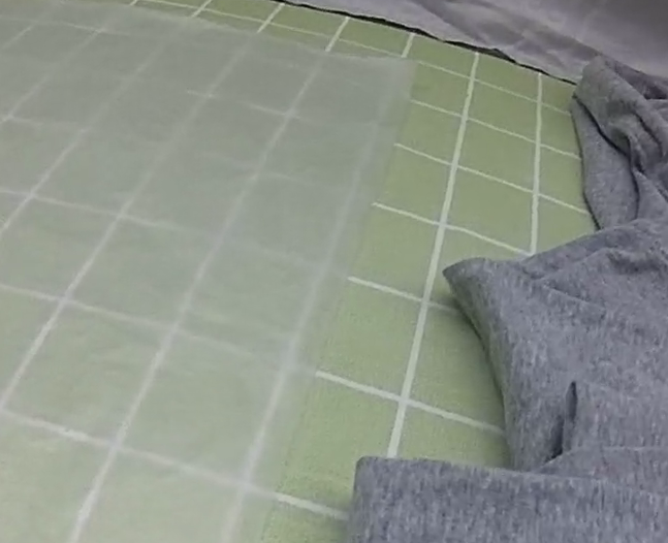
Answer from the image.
Seen from the camera, the spot at (x=41, y=298) lies at a depth of 24.4 cm.
The z-distance from the camera to the spot at (x=578, y=179) is 36.5 cm.
The image puts the spot at (x=583, y=251) at a depth of 29.5 cm.
The z-distance from the camera to the spot at (x=598, y=35) is 44.8 cm.
In camera coordinates, the spot at (x=531, y=22) has a depth of 44.8 cm.
distance from the spot at (x=583, y=251) to the spot at (x=348, y=326) is roughly 10.4 cm
The vector from the spot at (x=531, y=22) to the spot at (x=137, y=270) has a length of 30.6 cm.
